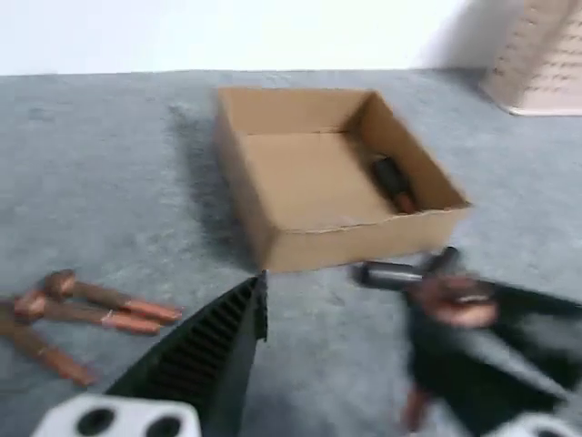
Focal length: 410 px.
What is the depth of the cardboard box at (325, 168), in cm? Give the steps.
Actual size ≈ 13.7 cm
Opposite edges: (229, 184), (426, 153)
Size in the image = √((426 − 229)² + (184 − 153)²) = 199 px
Depth = focal length × actual size / size in the image = 410 × 13.7 / 199 = 28.2 cm
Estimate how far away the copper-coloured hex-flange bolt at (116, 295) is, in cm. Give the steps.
Actual size ≈ 6.7 cm
Opposite edges: (44, 279), (177, 309)
Size in the image = √((177 − 44)² + (309 − 279)²) = 136 px
Depth = focal length × actual size / size in the image = 410 × 6.7 / 136 = 20.2 cm
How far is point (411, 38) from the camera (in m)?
0.44
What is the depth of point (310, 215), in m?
0.26
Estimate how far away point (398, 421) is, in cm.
19.9
